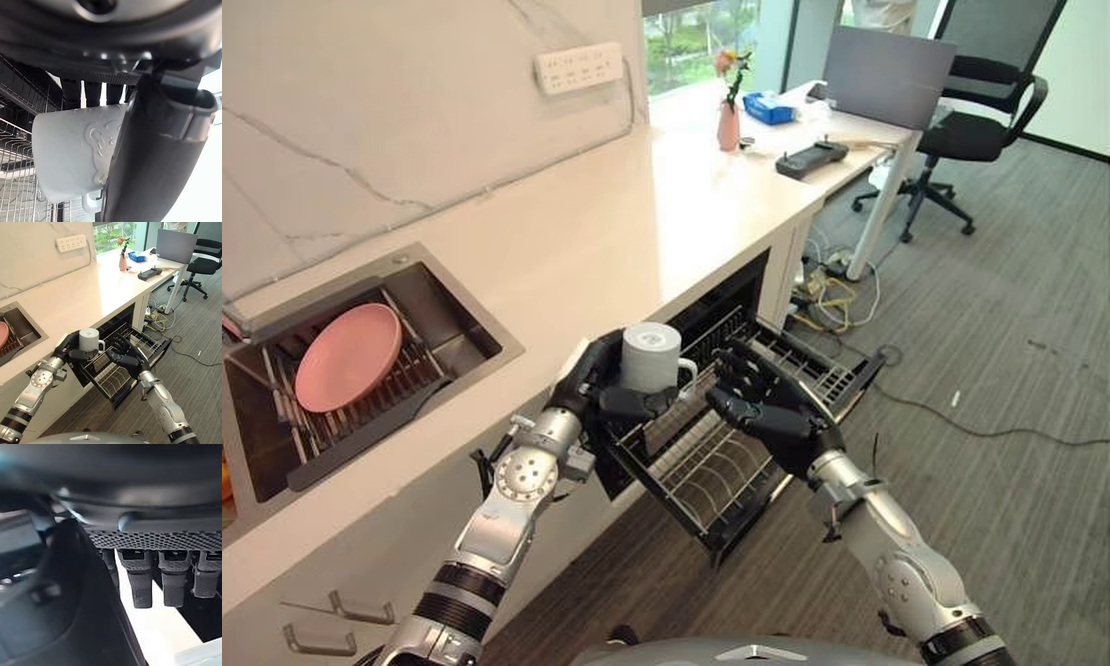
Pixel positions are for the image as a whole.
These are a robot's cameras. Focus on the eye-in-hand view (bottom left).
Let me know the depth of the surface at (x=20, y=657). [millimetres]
50 millimetres
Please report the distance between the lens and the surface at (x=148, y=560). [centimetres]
15.0 centimetres
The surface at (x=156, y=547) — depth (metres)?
0.094 metres
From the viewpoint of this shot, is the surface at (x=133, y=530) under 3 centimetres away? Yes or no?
no
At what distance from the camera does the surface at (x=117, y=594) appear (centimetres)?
6.9 centimetres
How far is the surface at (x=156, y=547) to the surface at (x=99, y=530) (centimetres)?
2.4 centimetres
